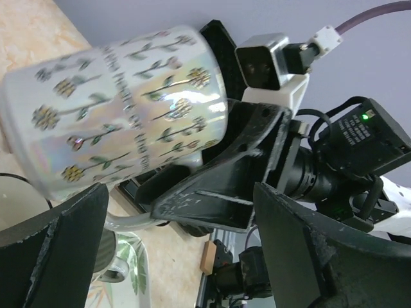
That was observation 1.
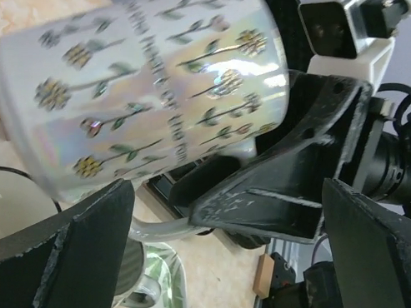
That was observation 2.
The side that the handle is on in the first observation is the left.
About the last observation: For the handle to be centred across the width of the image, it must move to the right.
